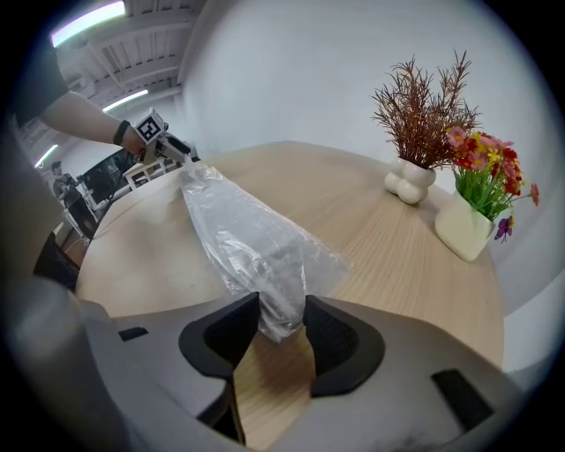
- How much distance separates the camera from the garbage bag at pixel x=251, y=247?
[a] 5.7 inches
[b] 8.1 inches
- a
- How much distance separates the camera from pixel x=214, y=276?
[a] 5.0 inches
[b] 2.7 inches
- a
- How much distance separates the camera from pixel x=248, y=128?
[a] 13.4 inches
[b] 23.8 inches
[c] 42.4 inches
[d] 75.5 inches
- c
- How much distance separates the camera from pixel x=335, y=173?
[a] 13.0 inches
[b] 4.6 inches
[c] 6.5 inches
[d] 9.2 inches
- a
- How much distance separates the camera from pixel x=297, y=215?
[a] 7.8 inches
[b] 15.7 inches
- a
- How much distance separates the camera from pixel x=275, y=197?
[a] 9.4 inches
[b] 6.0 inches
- a
